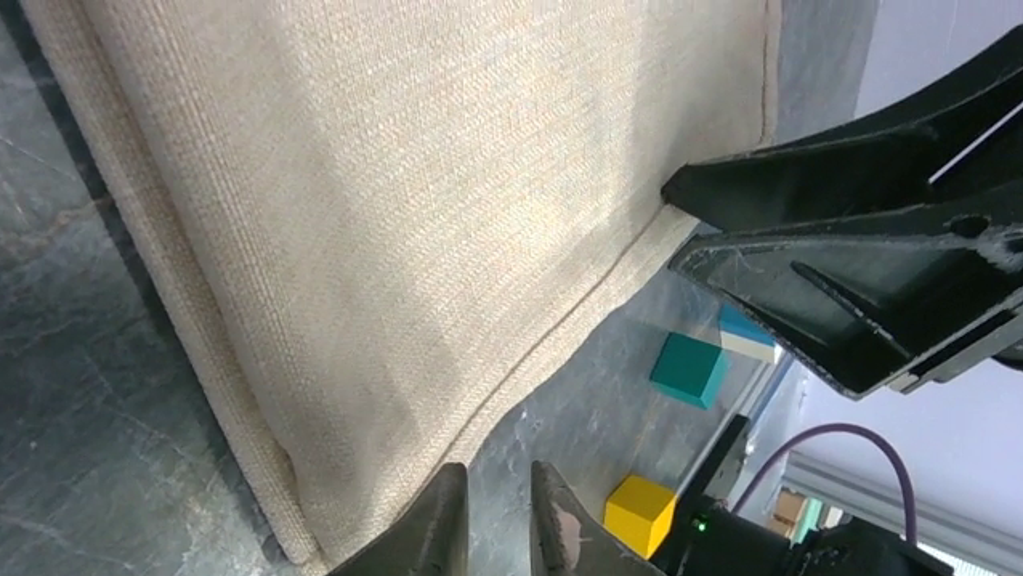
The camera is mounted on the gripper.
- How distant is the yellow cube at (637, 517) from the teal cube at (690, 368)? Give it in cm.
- Approximately 7.3cm.
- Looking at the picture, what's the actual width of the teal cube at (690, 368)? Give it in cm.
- About 2.9cm across.
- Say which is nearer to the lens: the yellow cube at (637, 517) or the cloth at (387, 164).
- The cloth, by the look of it.
